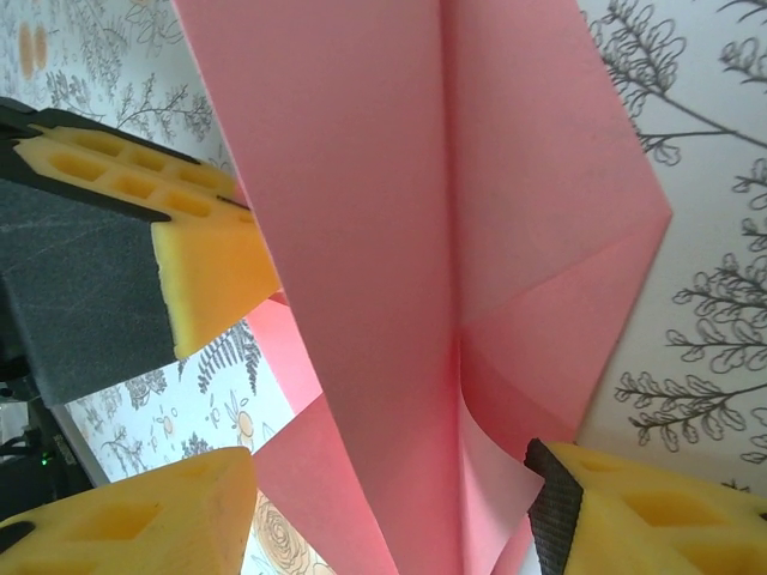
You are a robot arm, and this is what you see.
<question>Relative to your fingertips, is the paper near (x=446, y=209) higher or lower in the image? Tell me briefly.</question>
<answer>In the image, the paper near (x=446, y=209) appears higher than the fingertips.</answer>
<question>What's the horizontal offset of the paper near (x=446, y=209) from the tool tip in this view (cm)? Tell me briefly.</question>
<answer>From here, 1.3 cm to the right.</answer>
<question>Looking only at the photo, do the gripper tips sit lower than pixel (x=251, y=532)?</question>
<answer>No.</answer>
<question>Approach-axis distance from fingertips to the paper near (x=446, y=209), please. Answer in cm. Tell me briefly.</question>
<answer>Roughly 3.6 cm ahead of the tips.</answer>
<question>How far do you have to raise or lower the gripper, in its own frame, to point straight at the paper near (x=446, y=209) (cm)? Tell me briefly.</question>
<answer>Nudge it 4.2 cm up.</answer>
